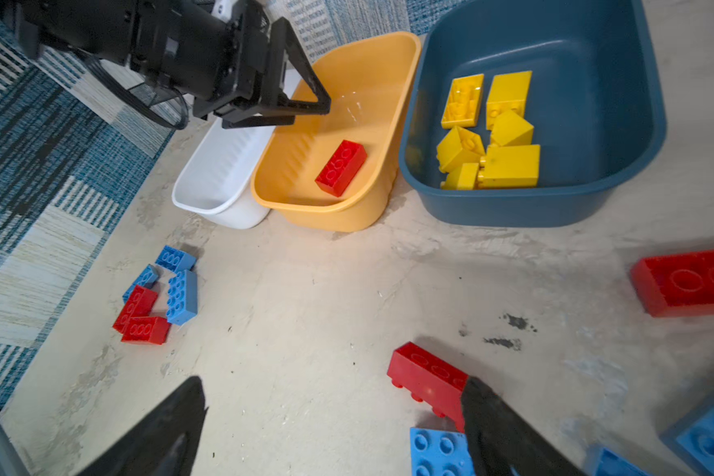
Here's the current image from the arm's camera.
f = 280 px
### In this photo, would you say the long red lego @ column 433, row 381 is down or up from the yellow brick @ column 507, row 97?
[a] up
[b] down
b

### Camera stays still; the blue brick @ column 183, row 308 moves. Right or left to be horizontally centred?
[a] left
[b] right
b

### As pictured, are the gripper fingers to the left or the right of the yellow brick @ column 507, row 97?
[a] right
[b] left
b

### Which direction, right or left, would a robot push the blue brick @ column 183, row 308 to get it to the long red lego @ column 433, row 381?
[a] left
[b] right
b

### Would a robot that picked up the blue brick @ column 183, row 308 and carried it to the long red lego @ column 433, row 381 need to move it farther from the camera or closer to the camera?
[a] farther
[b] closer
b

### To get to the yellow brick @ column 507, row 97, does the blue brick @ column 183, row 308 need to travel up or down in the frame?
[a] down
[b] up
b

